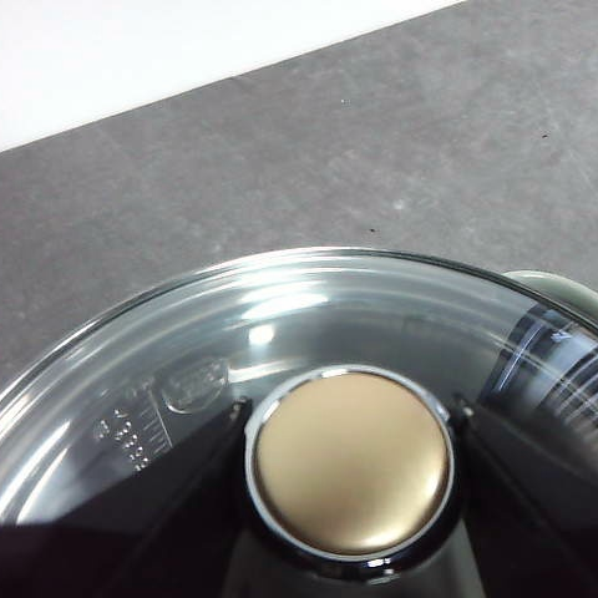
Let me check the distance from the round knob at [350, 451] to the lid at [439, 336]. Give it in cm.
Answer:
10.2 centimetres.
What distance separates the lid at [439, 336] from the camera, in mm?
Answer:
203 millimetres.
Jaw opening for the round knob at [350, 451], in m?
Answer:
0.037 metres.
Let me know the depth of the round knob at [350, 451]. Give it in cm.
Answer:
10.7 centimetres.
